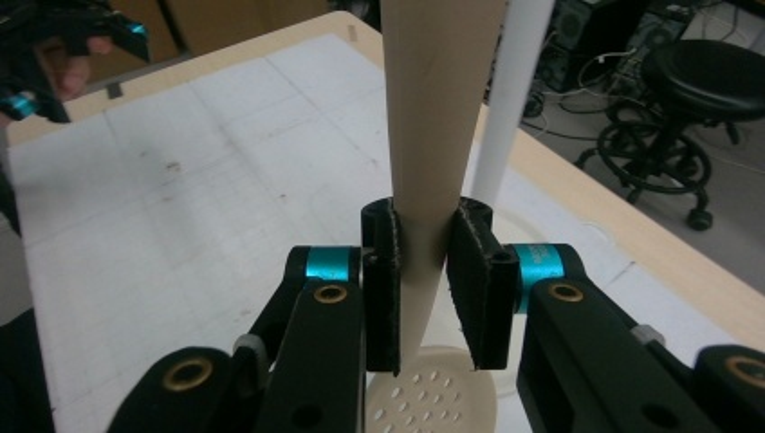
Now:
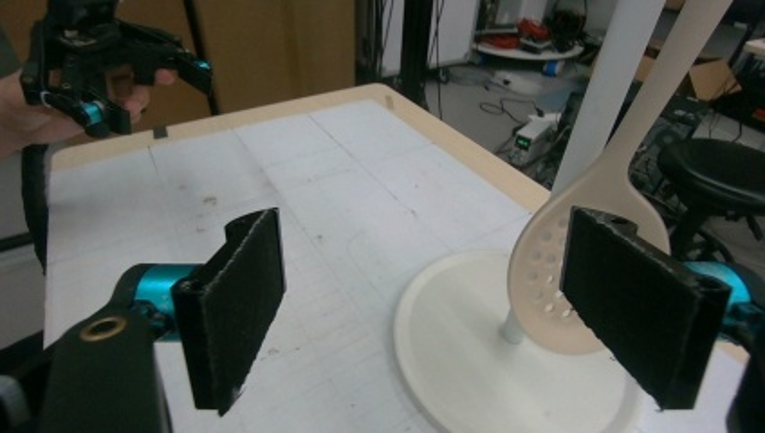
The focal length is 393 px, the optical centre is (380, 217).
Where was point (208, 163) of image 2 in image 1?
[167, 124]
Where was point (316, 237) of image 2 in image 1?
[280, 196]
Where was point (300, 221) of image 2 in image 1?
[263, 180]
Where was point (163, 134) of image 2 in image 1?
[118, 93]
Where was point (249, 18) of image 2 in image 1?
out of view
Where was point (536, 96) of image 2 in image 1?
out of view
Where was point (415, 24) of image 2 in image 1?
out of view
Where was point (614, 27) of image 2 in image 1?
[510, 14]
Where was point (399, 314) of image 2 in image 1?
hidden
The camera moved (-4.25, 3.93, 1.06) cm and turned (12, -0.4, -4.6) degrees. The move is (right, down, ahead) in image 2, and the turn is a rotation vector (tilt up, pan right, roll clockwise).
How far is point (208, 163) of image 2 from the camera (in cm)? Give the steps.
Same point in image 1: (167, 124)
Lens distortion: small
With the camera's turn undone = (167, 124) rotated by (-12, 0.4, 4.6) degrees = (182, 192)
Parallax in y = 192 - 163 = 29 px
Pixels from centre = 192 - 217 = -25 px
Depth = (focal length × move down - pixels from centre × move ahead) / parallax = (393 × 3.93 - (-25) × 1.06) / 29 = (1544.49 - (-26.5)) / 29 = 1570.99 / 29 = 54.2 cm
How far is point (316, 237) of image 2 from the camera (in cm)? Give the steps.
Same point in image 1: (280, 196)
Lens distortion: small
With the camera's turn undone = (280, 196) rotated by (-12, 0.4, 4.6) degrees = (281, 271)
Parallax in x = 281 - 316 = -35 px
Pixels from centre = 281 - 380 = -99 px
Depth = (focal length × move right - pixels from centre × move ahead) / parallax = (393 × (-4.25) - (-99) × 1.06) / (-35) = (-1670.25 - (-104.94)) / (-35) = -1565.31 / (-35) = 44.7 cm
